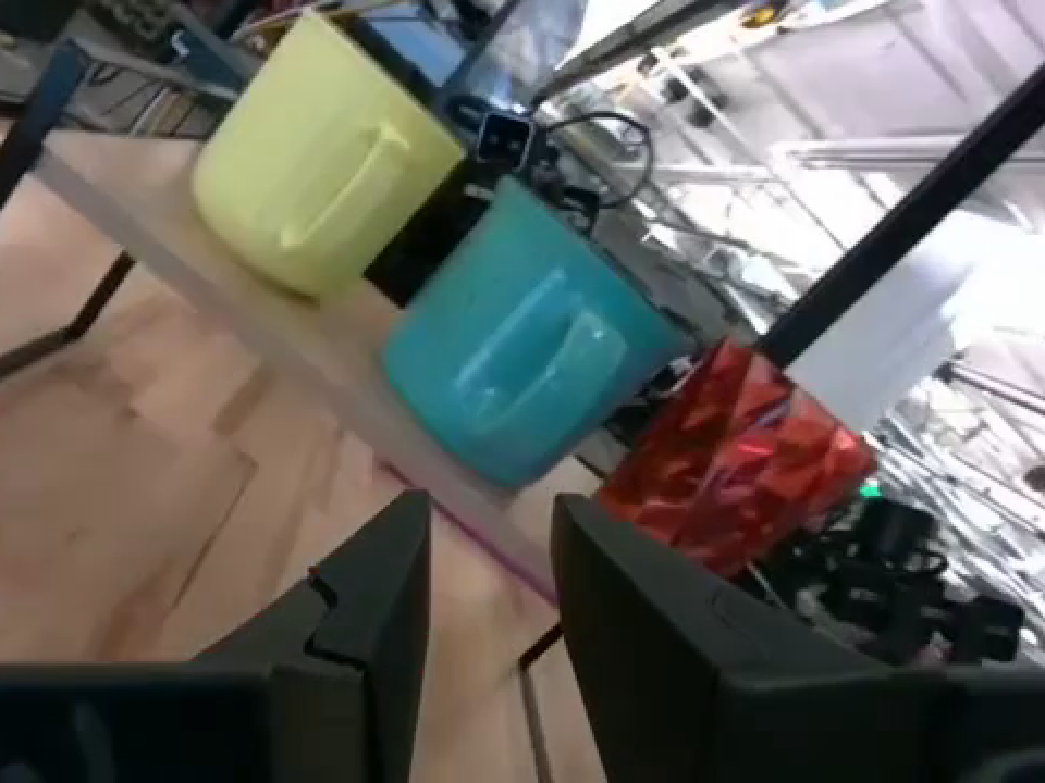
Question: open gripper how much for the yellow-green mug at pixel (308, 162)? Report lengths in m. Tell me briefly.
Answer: The yellow-green mug at pixel (308, 162) measures 0.098 m across.

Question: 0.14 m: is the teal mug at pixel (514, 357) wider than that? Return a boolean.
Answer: false

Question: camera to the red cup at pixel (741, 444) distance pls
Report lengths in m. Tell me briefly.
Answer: The camera sees the red cup at pixel (741, 444) at a depth of 0.305 m.

